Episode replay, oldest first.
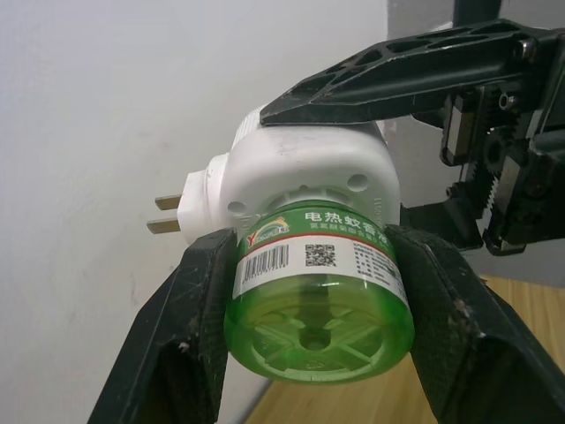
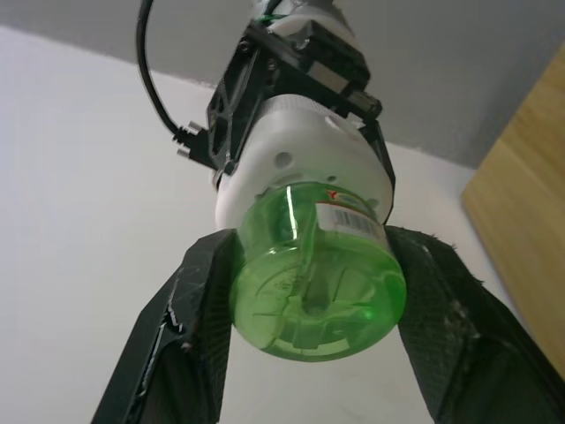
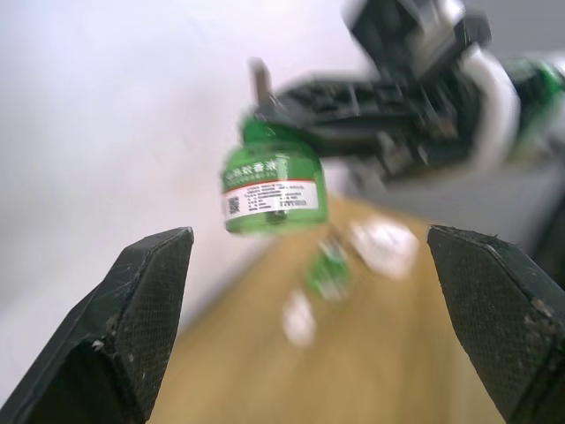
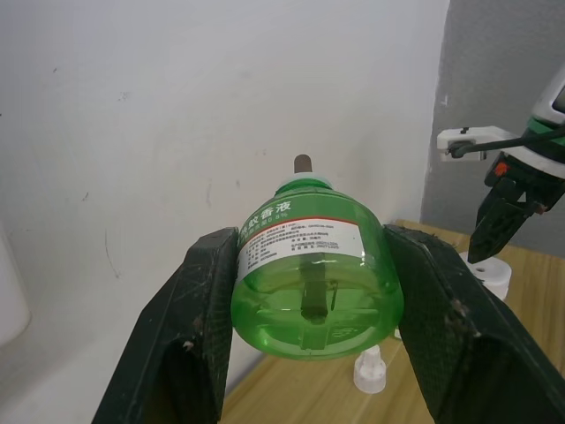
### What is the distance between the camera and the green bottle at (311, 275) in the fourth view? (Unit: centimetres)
7.5 centimetres

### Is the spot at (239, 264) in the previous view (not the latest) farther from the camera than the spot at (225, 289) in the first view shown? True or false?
true

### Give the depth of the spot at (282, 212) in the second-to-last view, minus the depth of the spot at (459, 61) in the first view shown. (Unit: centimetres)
3.8 centimetres

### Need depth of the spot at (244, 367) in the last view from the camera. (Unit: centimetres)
35.6 centimetres

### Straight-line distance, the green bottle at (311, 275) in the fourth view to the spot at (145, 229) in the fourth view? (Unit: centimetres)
20.1 centimetres

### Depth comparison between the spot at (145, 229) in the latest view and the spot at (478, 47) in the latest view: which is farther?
the spot at (478, 47) in the latest view

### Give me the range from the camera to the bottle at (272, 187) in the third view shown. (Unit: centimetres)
12.8 centimetres

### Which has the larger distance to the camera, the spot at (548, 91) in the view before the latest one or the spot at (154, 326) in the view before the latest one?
the spot at (548, 91) in the view before the latest one

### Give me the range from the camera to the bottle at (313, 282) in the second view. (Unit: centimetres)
7.7 centimetres

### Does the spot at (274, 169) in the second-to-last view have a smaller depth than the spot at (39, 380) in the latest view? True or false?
true

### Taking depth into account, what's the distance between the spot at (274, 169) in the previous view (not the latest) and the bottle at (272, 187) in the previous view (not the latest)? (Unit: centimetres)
0.7 centimetres

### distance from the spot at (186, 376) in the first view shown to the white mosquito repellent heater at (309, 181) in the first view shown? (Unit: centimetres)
5.3 centimetres

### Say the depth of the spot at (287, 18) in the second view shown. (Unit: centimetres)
15.0 centimetres

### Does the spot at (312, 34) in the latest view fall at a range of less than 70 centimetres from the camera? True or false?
true

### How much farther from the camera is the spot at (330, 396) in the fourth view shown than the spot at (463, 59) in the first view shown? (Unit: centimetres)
23.3 centimetres

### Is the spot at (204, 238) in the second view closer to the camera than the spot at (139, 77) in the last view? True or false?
true

